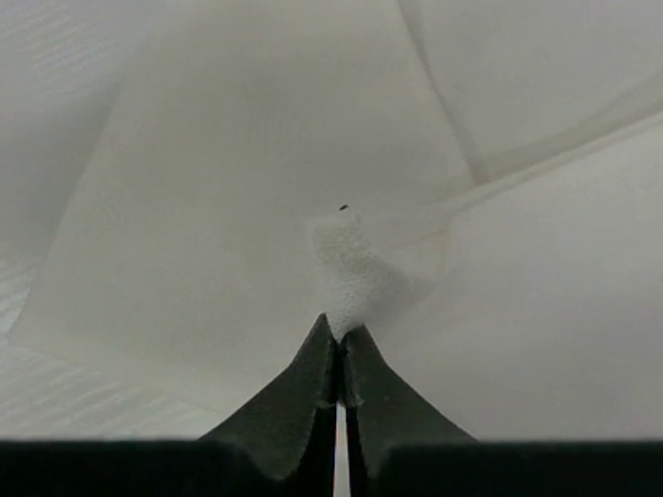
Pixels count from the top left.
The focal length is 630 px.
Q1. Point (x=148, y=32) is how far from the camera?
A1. About 23.0 centimeters from the camera.

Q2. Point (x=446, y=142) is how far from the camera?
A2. About 23.3 centimeters from the camera.

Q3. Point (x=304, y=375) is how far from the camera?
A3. About 11.2 centimeters from the camera.

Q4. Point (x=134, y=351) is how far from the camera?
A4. About 21.5 centimeters from the camera.

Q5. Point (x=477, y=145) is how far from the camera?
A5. About 23.3 centimeters from the camera.

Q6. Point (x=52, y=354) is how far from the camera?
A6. About 21.4 centimeters from the camera.

